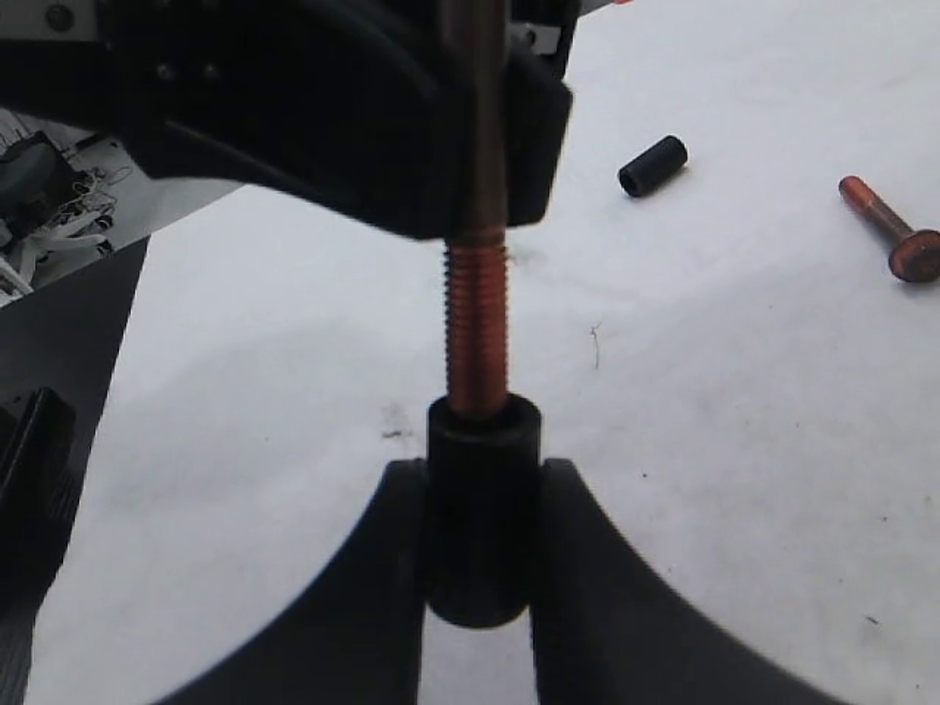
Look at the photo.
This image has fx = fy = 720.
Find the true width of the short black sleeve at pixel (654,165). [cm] The short black sleeve at pixel (654,165): about 1.9 centimeters.
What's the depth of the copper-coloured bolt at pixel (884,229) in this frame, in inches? Maybe 11.5 inches.
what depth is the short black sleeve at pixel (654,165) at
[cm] Maybe 37.1 centimeters.
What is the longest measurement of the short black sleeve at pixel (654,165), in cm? Maybe 3.7 centimeters.
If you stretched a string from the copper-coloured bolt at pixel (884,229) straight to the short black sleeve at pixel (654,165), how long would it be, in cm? My estimate is 11.6 centimeters.
